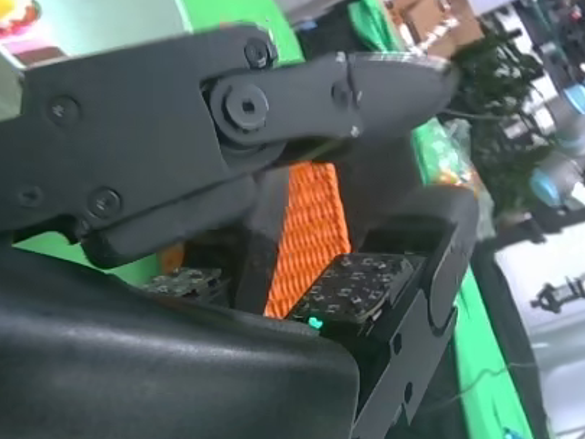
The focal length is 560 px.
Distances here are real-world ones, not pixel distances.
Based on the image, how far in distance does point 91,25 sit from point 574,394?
5.914 ft

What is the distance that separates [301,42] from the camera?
1.376 meters

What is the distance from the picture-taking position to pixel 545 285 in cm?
144.7

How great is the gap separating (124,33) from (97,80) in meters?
0.335

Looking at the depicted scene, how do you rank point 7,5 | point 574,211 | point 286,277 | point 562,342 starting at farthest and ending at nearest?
point 562,342 > point 574,211 > point 286,277 > point 7,5

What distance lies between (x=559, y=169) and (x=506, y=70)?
10.726 feet

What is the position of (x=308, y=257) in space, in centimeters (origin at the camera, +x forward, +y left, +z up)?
(52.1, -1.6, -3.5)

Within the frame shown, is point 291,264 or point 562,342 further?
point 562,342

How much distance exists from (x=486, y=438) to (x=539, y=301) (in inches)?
29.50

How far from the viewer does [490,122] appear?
1259 mm

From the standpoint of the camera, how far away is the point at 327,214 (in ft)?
1.786

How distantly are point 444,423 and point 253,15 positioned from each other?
0.662 metres

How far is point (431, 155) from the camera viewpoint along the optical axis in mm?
1142

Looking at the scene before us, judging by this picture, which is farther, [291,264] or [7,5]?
[291,264]

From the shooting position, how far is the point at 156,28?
38.0 cm

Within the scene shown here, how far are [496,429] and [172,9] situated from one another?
29.26 inches

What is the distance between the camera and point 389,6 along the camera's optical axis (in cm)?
221.5

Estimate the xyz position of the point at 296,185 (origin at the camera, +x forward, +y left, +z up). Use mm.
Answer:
(570, -6, 34)

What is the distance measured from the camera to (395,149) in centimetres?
111.8

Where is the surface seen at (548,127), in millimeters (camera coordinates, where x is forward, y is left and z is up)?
(1248, -595, 215)

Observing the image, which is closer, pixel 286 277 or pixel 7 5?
pixel 7 5

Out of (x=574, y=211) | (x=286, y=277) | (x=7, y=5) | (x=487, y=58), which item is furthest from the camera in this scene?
(x=487, y=58)

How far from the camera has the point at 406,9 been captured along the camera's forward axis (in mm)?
2263
